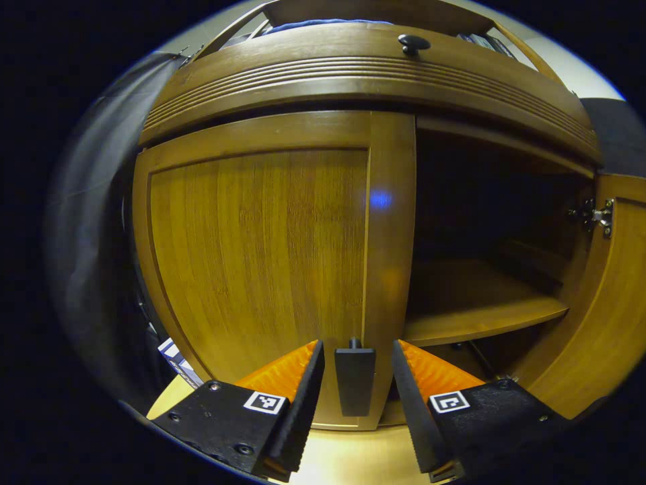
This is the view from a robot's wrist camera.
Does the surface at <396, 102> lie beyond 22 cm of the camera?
no
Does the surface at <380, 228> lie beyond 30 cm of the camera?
no
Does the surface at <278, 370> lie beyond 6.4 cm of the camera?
yes
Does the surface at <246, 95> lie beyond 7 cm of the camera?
yes
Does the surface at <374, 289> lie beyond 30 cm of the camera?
no
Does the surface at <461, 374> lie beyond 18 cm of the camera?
no
